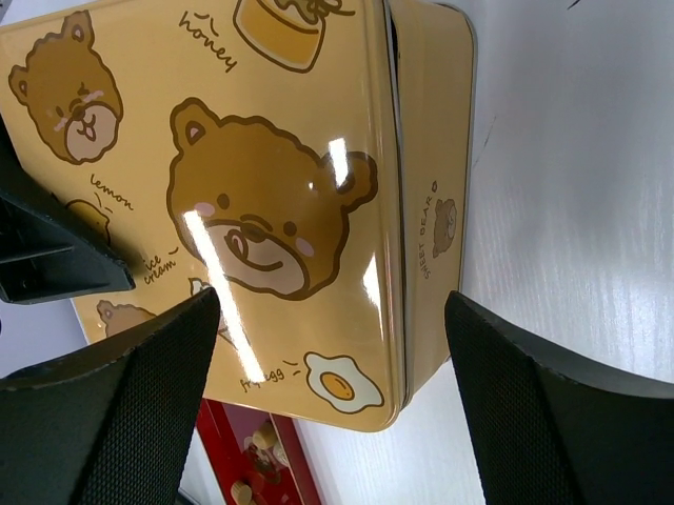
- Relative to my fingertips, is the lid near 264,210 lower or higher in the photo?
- higher
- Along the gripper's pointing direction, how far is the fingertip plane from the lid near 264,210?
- approx. 0.025 meters
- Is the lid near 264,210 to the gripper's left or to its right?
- left
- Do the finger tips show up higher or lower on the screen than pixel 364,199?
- lower
